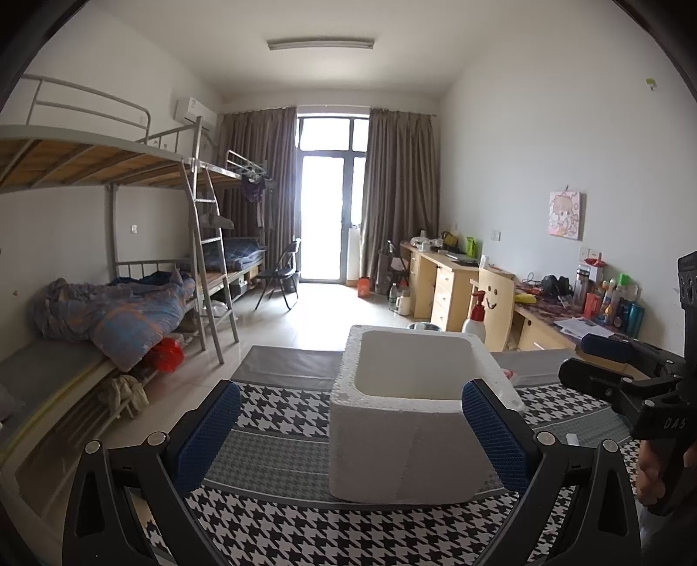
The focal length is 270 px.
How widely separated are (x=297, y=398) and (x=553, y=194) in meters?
1.905

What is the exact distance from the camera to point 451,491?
0.766 ft

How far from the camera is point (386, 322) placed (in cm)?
279.8

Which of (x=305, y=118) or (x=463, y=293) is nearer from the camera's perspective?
(x=463, y=293)

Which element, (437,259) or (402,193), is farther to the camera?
(402,193)

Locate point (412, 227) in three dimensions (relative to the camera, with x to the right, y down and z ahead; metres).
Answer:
(0.900, -1.117, 3.757)

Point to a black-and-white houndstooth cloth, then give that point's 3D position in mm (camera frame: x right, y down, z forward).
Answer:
(278,527), at (-80, 247, 212)

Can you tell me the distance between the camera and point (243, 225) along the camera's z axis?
11.881 feet

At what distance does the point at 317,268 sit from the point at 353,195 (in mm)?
1241

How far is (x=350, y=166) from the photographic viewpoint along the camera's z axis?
363.5cm

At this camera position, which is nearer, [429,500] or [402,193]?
[429,500]

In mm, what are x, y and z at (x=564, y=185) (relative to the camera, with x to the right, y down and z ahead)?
(1370, -757, 1183)

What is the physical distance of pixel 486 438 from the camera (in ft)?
0.268

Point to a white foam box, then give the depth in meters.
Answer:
(410,417), 0.201 meters

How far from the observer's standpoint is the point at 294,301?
3.281 m

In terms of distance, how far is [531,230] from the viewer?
161.8 cm

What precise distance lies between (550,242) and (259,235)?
3.427 meters

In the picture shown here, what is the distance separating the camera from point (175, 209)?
2.658 meters

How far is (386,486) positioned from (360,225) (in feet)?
12.409
